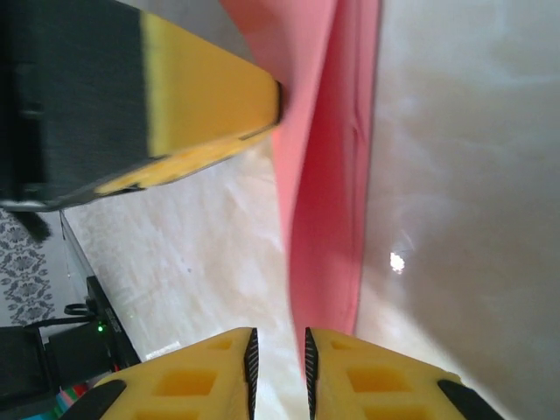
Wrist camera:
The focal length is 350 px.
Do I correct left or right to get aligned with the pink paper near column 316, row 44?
Right.

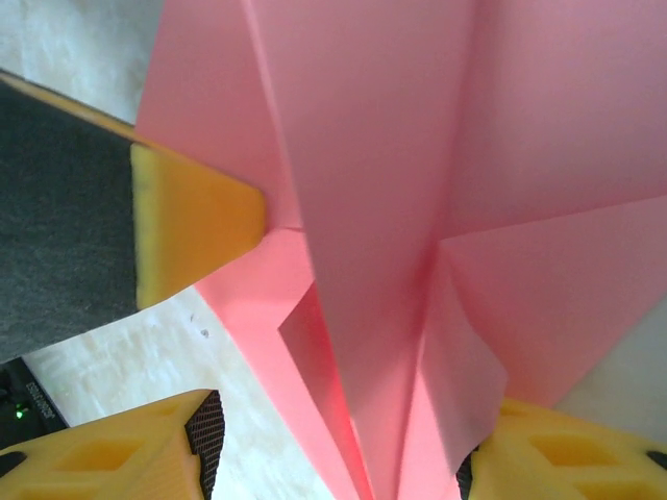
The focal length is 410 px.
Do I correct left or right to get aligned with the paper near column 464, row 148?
Right.

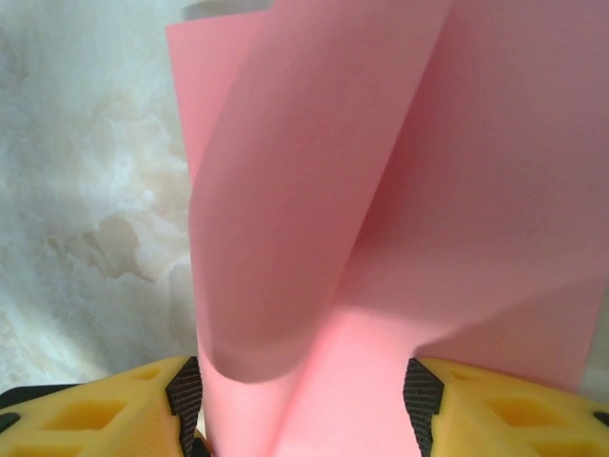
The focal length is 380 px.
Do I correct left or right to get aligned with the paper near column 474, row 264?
Right.

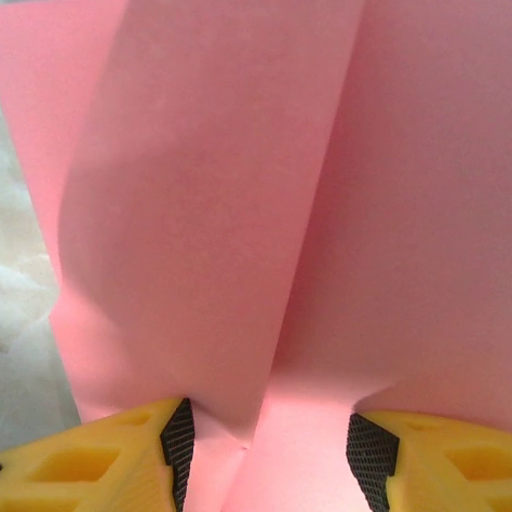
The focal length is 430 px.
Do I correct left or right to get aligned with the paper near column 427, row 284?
Right.

